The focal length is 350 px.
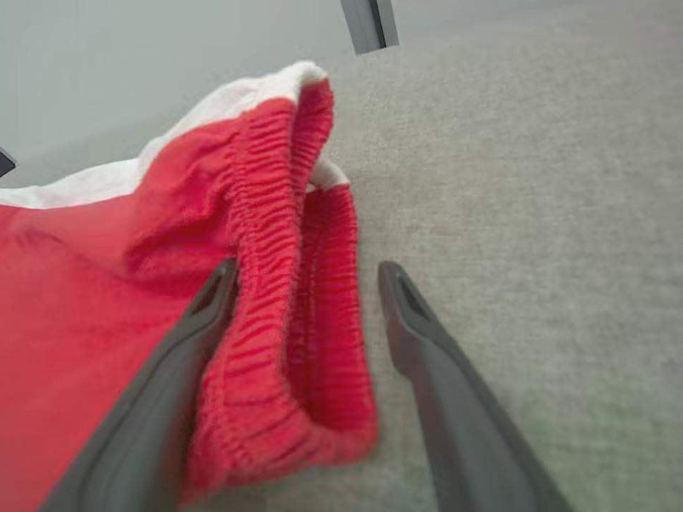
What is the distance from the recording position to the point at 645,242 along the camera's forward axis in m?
0.096

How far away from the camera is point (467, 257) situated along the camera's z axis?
0.109 metres

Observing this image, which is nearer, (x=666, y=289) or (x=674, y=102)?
(x=666, y=289)

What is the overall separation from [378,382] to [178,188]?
0.079m

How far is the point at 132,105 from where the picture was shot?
2.153ft

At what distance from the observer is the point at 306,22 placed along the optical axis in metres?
0.494

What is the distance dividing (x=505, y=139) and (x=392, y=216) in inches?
2.13

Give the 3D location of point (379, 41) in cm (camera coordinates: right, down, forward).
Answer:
(5.5, -31.8, 51.4)

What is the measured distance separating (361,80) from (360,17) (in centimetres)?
35.5

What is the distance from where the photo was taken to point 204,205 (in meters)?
0.097

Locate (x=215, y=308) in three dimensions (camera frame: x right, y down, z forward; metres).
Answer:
(-0.031, 0.013, 0.082)

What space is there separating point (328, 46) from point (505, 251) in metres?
0.520

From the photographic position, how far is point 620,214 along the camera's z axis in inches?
4.05

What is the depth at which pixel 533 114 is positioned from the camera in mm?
142

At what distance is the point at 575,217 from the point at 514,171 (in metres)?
0.027

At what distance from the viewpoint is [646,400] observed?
7.5 centimetres

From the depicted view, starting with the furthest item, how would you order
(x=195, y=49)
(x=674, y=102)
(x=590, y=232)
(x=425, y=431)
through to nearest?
1. (x=195, y=49)
2. (x=674, y=102)
3. (x=590, y=232)
4. (x=425, y=431)

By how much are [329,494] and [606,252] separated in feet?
0.309

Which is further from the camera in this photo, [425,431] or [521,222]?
[521,222]

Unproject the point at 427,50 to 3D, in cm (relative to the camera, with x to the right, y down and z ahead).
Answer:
(5.2, -12.5, 21.4)

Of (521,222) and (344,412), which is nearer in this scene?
(344,412)

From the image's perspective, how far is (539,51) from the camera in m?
0.174

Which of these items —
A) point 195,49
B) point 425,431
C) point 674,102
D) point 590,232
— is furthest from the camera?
point 195,49
